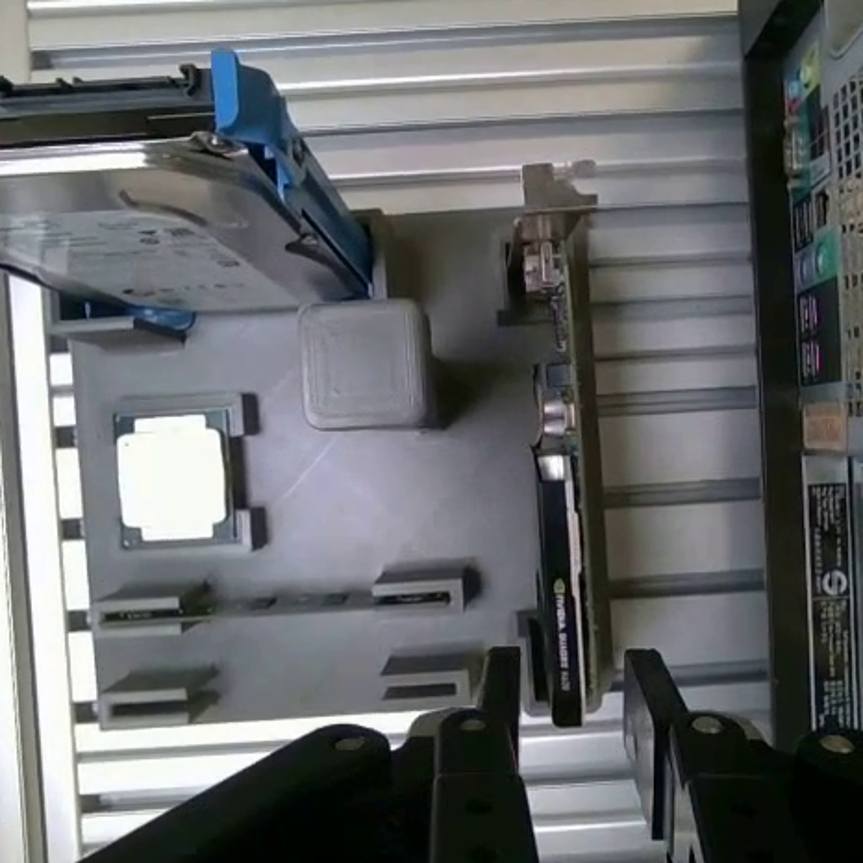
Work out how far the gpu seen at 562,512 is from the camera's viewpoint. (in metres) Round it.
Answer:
0.23 metres
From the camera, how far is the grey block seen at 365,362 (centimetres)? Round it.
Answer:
17 centimetres
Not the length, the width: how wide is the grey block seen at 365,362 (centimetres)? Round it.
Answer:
3 centimetres
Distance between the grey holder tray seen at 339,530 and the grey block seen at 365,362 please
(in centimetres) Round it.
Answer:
15 centimetres
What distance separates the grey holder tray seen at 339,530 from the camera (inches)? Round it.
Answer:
12 inches
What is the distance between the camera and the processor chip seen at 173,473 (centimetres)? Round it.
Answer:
29 centimetres
